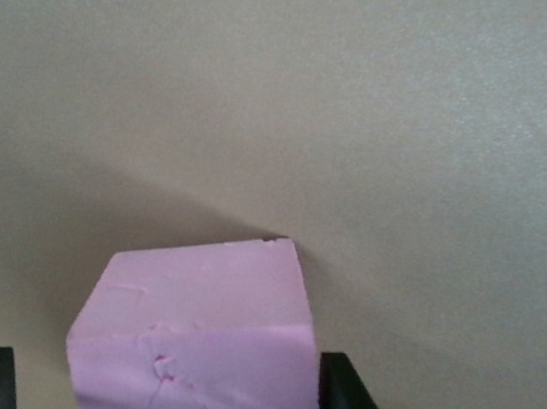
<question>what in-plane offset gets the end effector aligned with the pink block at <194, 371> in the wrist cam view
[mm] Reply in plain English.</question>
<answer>The lateral and vertical move bringing the gripper in line with the pink block at <194, 371> is 9mm right and 19mm up.</answer>
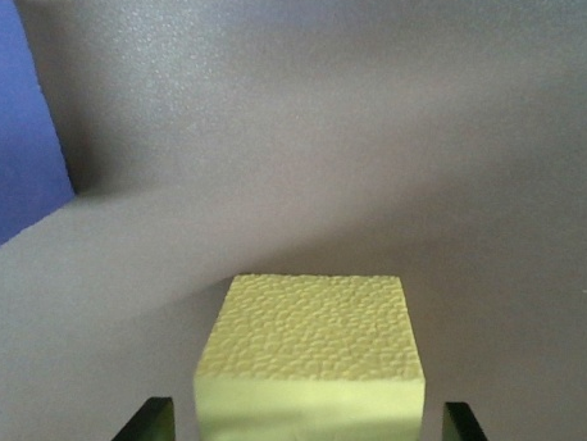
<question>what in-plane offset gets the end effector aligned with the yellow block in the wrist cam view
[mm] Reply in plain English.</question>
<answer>The lateral and vertical move bringing the gripper in line with the yellow block is 2mm right and 17mm up.</answer>
